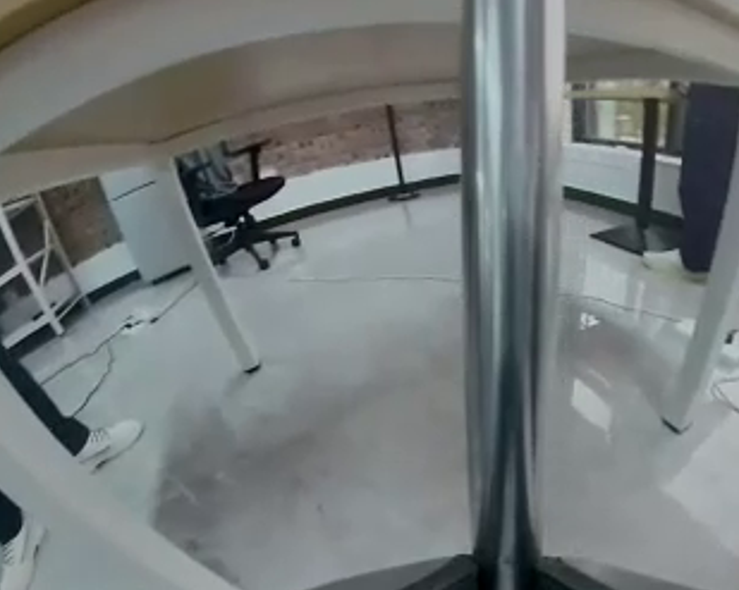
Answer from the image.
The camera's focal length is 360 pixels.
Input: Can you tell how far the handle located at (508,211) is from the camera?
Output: roughly 63 millimetres
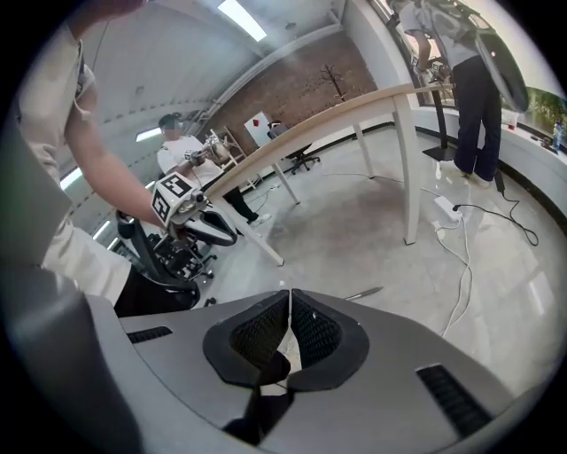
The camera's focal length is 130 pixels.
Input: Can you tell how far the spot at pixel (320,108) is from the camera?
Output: roughly 2363 millimetres
